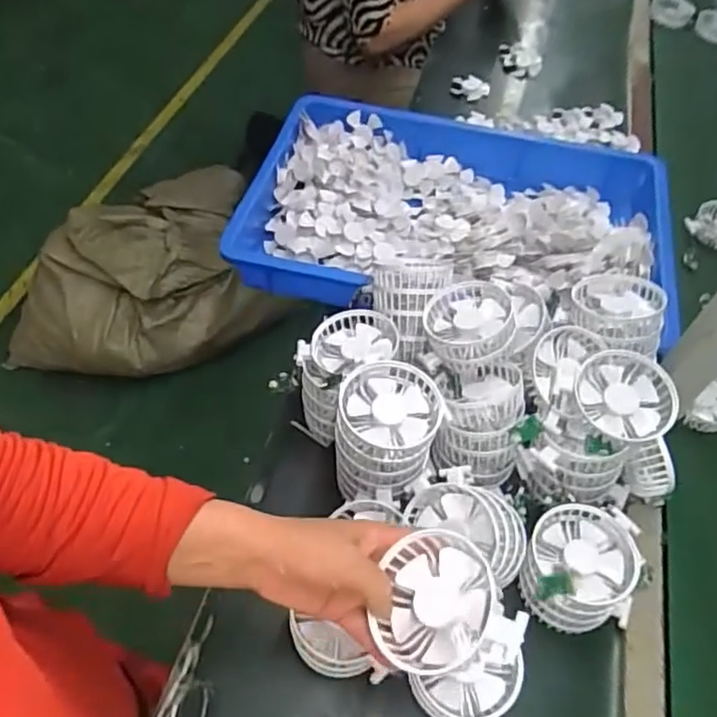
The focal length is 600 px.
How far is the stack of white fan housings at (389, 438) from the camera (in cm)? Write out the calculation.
Opposite edges: (389, 360), (389, 497)
Actual size ≈ 13.0 cm
Size in pixels = 497 - 360 = 137 px
Distance = focal length * actual size / size in pixels = 600 * 13.0 / 137 = 56.9 cm
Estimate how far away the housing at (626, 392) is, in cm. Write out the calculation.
Opposite edges: (574, 397), (678, 397)
Actual size ≈ 9.8 cm
Size in pixels = 678 - 574 = 104 px
Distance = focal length * actual size / size in pixels = 600 * 9.8 / 104 = 56.5 cm
